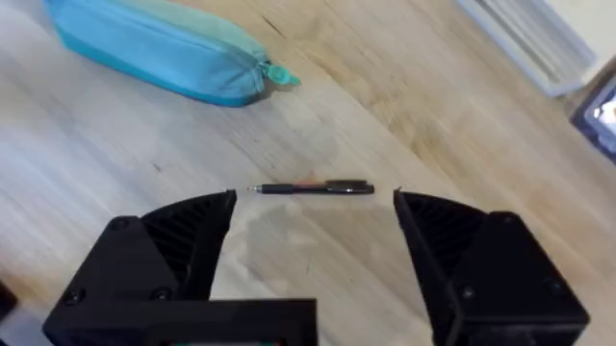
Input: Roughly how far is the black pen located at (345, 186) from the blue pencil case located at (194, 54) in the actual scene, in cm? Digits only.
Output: 20.7
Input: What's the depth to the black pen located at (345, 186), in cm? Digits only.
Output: 40.0
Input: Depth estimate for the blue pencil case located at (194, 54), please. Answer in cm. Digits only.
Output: 32.5
